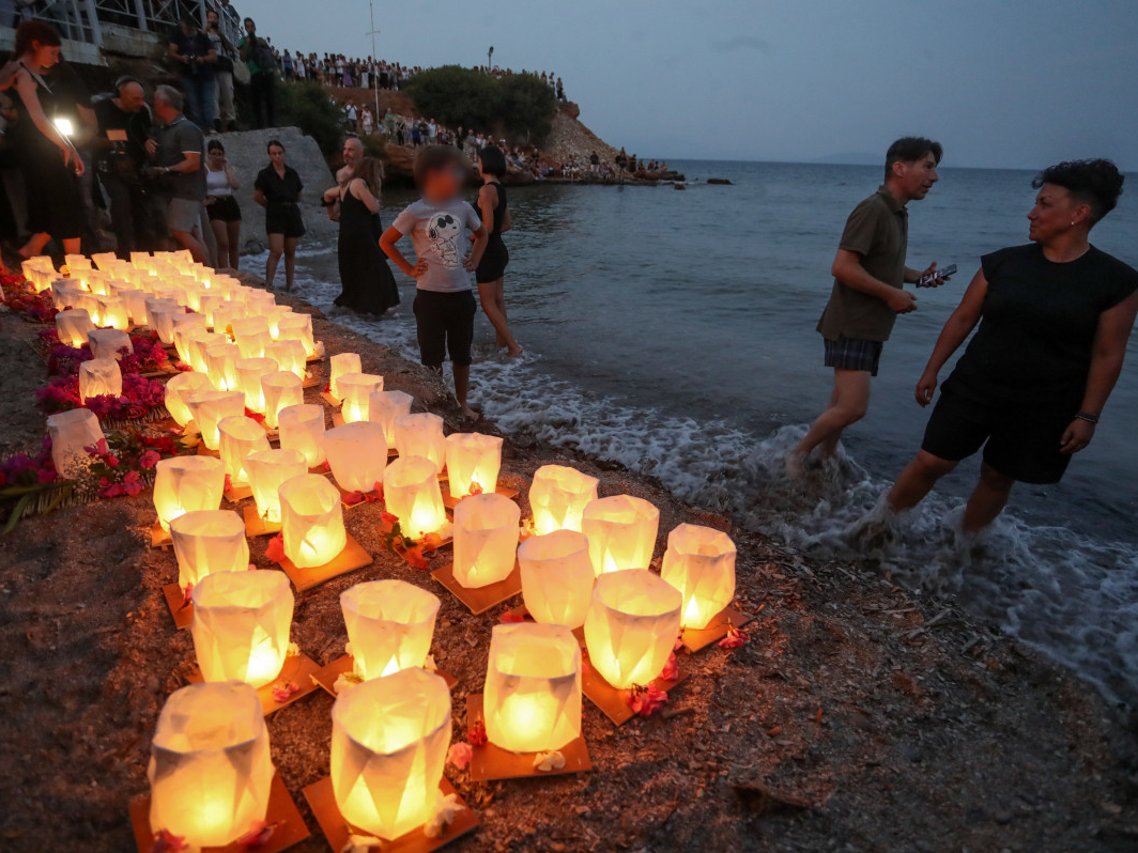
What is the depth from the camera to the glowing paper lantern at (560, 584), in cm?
218.8
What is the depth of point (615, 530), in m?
2.494
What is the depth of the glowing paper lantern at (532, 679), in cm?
179.8
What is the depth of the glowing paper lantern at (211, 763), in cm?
145.7
